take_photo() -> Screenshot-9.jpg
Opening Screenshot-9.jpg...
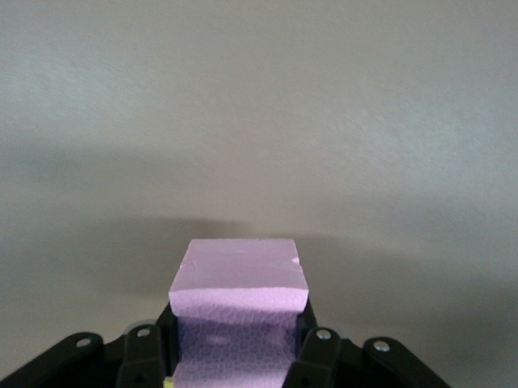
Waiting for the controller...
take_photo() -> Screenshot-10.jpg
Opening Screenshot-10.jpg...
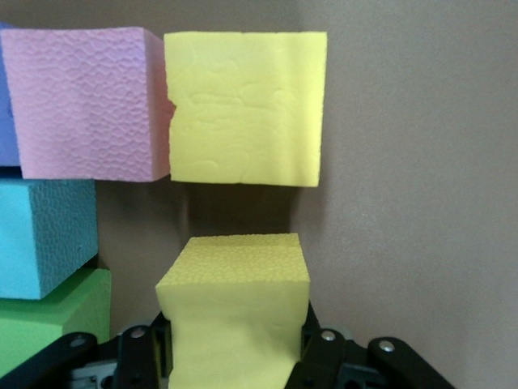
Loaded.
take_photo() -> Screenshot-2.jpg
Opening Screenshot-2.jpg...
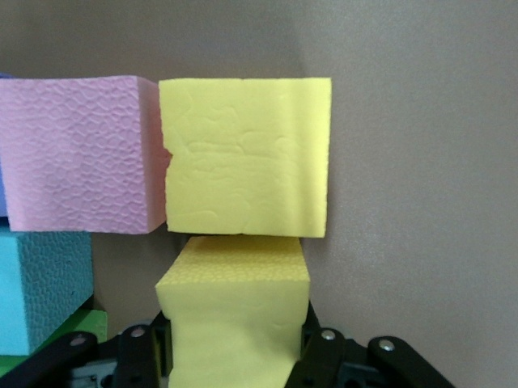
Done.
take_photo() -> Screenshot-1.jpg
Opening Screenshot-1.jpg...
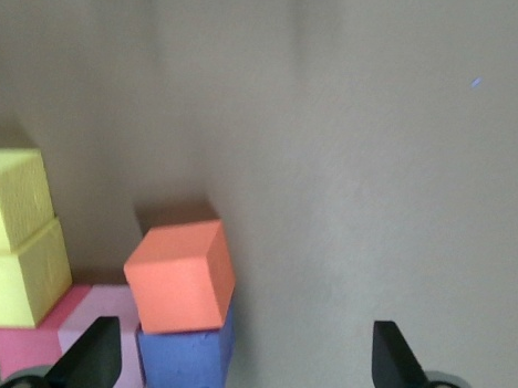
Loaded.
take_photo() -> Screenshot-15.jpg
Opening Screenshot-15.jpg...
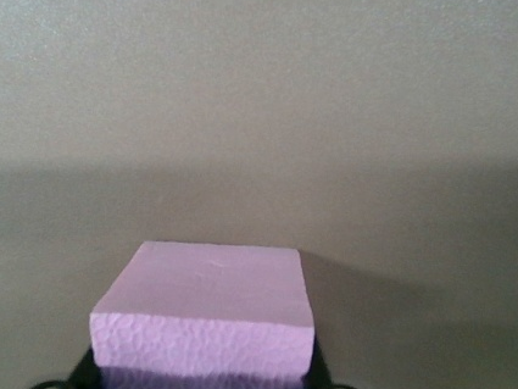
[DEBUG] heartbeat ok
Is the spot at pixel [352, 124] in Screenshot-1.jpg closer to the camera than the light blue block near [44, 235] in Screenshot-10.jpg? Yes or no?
No.

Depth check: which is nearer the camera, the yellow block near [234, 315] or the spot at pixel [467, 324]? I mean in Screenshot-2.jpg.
The yellow block near [234, 315].

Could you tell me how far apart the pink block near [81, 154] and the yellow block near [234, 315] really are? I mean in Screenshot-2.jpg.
8 cm.

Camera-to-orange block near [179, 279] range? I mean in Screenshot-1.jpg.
30 cm.

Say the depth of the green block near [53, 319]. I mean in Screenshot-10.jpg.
16 cm.

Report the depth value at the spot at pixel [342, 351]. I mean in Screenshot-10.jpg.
11 cm.

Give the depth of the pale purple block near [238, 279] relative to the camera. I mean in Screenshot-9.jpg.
14 cm.

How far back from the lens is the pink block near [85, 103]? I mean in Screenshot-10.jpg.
12 cm.

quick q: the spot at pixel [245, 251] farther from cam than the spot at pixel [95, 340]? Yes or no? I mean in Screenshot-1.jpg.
Yes.

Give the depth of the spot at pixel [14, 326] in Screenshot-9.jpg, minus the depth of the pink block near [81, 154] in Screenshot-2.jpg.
16 cm.

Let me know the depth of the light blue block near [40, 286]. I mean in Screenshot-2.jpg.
15 cm.

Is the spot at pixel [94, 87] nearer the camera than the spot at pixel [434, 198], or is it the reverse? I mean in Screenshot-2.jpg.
The spot at pixel [94, 87].

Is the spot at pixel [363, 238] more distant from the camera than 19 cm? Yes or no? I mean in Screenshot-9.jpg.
Yes.

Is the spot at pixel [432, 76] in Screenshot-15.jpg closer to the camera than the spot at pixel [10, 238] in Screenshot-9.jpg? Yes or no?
Yes.

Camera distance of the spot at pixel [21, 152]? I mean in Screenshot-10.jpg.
13 cm.

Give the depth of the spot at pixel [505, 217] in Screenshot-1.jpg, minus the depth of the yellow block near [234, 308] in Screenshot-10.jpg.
21 cm.

